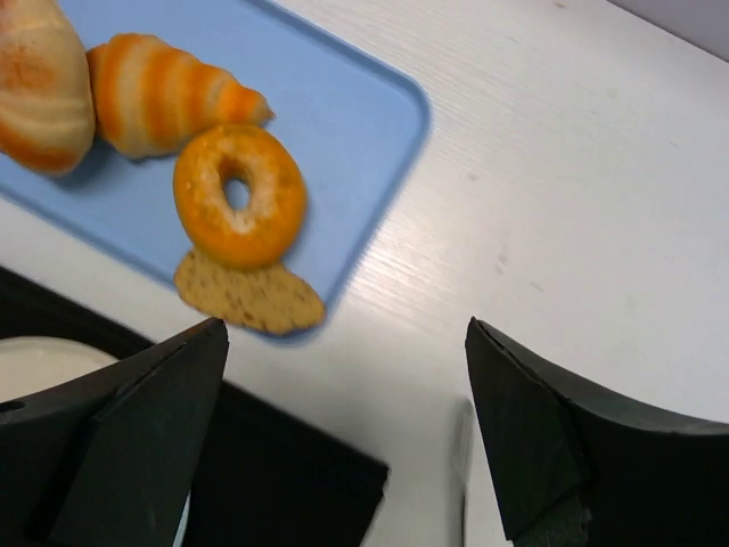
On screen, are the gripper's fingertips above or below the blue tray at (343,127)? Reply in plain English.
The gripper's fingertips appear below the blue tray at (343,127) in the photo.
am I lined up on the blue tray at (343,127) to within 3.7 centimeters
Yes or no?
no
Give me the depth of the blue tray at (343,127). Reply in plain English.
The camera sees the blue tray at (343,127) at a depth of 33.4 centimeters.
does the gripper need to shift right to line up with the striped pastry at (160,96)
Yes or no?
no
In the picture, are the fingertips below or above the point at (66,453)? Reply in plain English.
The fingertips appear above the point at (66,453) in the picture.
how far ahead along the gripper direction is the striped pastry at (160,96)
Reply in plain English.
Projected onto the approach axis, the distance from the fingertips to the striped pastry at (160,96) comes to 19.1 centimeters.
